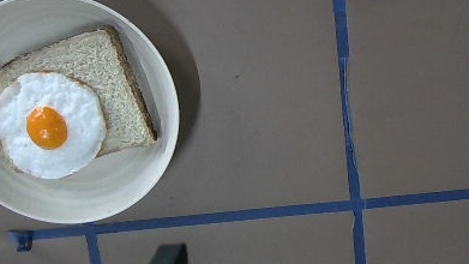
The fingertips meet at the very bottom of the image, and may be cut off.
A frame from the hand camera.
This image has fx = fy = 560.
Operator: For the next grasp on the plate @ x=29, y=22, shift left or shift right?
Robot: left
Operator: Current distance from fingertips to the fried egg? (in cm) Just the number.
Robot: 37.3
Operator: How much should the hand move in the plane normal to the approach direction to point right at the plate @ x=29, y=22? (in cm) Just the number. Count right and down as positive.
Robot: [-24.5, -5.0]
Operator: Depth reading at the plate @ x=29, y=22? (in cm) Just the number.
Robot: 45.6
